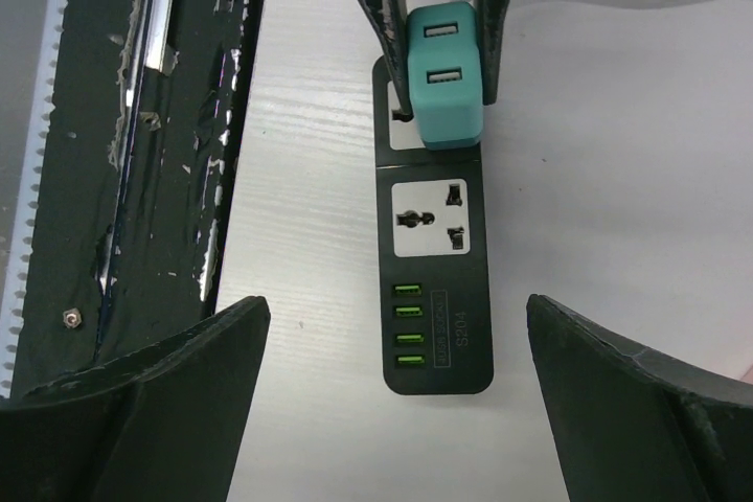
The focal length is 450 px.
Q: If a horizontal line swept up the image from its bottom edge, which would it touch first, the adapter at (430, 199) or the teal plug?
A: The adapter.
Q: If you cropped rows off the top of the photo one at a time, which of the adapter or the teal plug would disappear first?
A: The teal plug.
